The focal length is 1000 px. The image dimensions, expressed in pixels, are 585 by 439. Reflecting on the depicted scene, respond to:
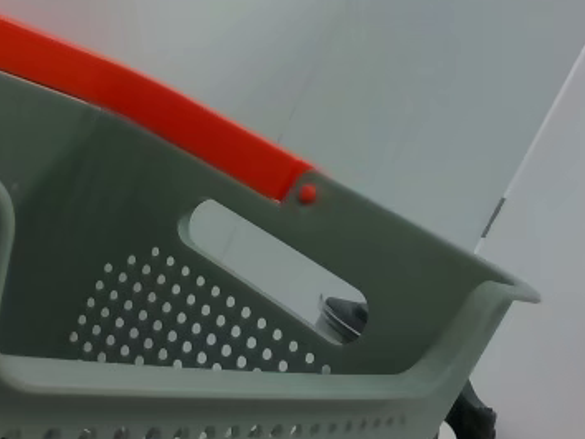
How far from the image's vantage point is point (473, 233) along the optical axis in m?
0.98

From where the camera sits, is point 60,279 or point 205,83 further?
point 205,83

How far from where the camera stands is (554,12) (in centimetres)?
88.0

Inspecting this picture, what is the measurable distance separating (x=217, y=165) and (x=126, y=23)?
0.10 metres

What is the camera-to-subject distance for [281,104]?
65.4cm

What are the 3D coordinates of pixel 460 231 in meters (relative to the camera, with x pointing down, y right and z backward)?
(0.011, 0.154, -0.950)

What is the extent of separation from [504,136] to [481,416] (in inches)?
16.54

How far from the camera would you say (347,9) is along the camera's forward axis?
65.8 centimetres

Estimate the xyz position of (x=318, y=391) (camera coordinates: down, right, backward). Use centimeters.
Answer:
(4.4, 0.6, -26.1)

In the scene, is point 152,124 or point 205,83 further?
point 205,83

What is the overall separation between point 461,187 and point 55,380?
749 mm

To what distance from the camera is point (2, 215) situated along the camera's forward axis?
0.509 ft

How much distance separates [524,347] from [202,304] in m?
0.56

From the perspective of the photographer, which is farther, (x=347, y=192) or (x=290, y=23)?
(x=290, y=23)

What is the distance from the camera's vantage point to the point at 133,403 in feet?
0.70

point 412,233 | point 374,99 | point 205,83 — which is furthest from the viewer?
point 374,99

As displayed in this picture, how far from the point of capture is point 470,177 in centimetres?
91.2

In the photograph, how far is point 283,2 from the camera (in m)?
0.61

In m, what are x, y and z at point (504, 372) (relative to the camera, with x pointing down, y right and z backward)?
(0.143, 0.197, -0.975)

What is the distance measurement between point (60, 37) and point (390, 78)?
0.30 meters

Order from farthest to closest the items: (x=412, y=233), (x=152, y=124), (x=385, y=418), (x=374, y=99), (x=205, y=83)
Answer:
(x=374, y=99)
(x=205, y=83)
(x=152, y=124)
(x=412, y=233)
(x=385, y=418)

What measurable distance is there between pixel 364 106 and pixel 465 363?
0.40 metres

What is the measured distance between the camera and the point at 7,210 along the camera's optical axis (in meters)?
0.15
